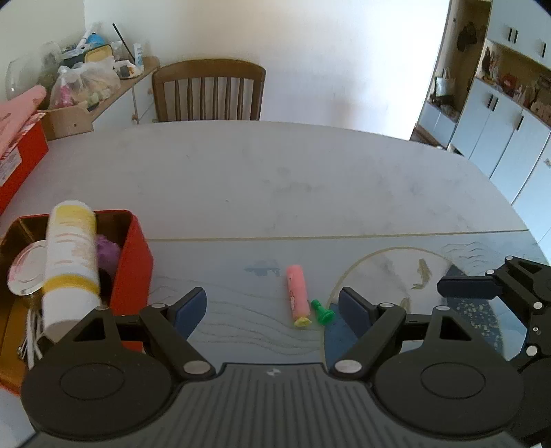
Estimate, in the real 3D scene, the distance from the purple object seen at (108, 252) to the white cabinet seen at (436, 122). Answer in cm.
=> 308.8
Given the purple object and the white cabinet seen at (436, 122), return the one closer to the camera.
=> purple object
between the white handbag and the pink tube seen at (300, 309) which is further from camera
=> white handbag
